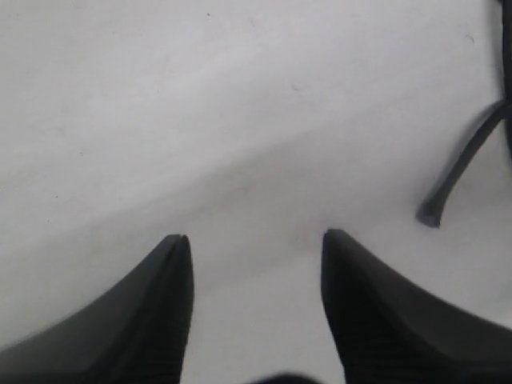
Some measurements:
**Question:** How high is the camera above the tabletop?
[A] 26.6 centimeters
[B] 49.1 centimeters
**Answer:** A

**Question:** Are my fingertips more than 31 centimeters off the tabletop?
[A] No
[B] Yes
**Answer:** A

